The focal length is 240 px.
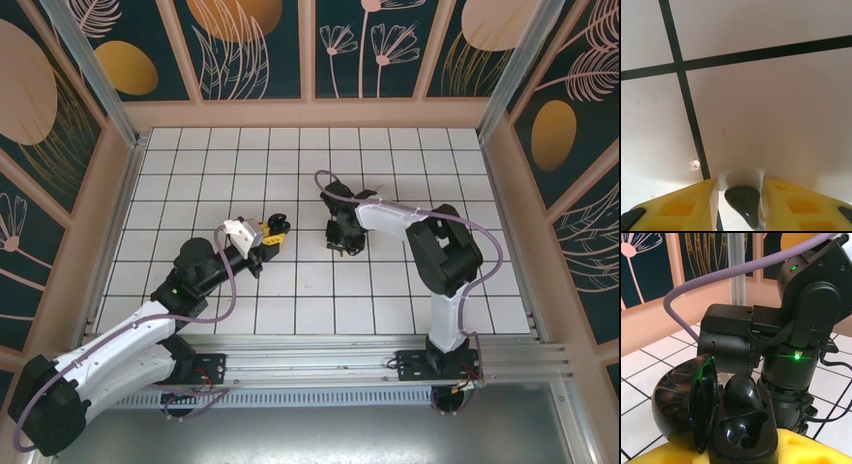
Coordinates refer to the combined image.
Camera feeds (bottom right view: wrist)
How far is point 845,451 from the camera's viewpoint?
0.359 meters

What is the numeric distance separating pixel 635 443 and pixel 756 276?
67.7 cm

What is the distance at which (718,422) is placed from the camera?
0.077m

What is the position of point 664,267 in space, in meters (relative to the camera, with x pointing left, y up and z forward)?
(0.197, 0.225, 0.677)

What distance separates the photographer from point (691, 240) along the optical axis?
2.371 ft

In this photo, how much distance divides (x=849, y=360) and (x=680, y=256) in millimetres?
537

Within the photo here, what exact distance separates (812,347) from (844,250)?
87 millimetres

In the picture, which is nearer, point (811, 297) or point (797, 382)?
point (811, 297)

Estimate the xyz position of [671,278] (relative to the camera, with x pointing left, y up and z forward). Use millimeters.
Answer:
(187, 201, 703)

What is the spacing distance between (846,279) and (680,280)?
613mm

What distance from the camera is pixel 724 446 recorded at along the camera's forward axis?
6.8 centimetres

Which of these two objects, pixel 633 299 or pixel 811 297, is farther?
pixel 633 299

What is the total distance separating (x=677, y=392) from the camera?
0.235 feet

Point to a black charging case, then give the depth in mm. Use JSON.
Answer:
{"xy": [739, 432], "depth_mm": 79}

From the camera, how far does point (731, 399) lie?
8.6cm

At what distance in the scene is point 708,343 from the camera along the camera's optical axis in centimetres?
23.8

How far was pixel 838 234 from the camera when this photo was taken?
19.3 cm

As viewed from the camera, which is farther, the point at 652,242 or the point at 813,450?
the point at 652,242
